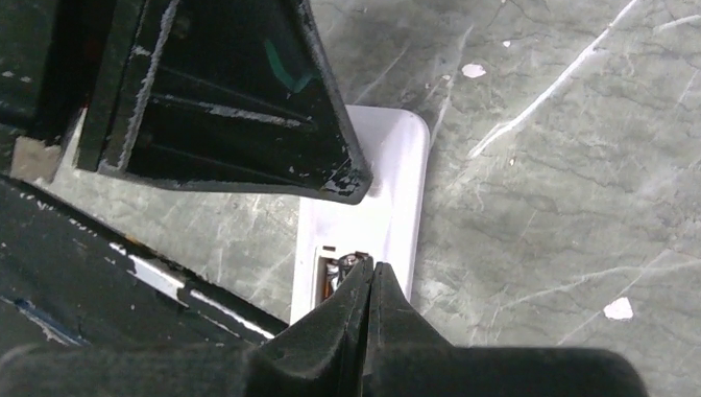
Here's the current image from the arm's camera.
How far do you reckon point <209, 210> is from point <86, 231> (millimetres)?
78

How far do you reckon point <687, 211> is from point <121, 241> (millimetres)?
256

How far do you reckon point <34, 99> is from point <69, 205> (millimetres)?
191

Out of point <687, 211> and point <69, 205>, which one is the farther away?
point <69, 205>

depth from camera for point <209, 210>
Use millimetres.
222

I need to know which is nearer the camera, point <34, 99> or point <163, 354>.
point <163, 354>

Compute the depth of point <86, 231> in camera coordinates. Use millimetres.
249

